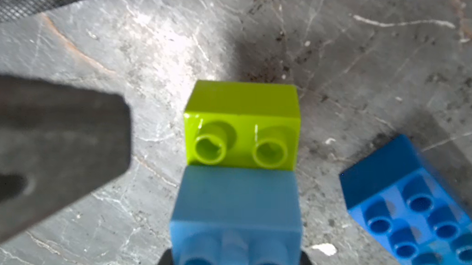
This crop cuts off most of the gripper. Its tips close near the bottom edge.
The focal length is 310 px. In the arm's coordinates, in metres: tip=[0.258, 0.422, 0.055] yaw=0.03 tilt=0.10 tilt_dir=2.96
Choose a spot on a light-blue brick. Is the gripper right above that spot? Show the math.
Light-blue brick: pixel (234, 207)
Where the gripper would land: (243, 264)
Error right in the picture ~ -0.001 m
Error up in the picture ~ 0.028 m
Picture right, in the arm's axes = (cos(yaw), sin(yaw)) = (cos(0.03), sin(0.03)) = (1.000, 0.030)
Picture up, in the arm's axes = (-sin(yaw), cos(yaw)) = (-0.030, 1.000)
Move = error right * picture right + error up * picture up = -0.001 * (1.000, 0.030) + 0.028 * (-0.030, 1.000) = (-0.002, 0.028) m
Goal = tip + move = (0.258, 0.422) + (-0.002, 0.028) = (0.256, 0.450) m
Distance to move = sqrt((-0.002)**2 + 0.028**2) = 0.028 m
Lined up (within 0.02 m)? 0.028 >= 0.02, so no
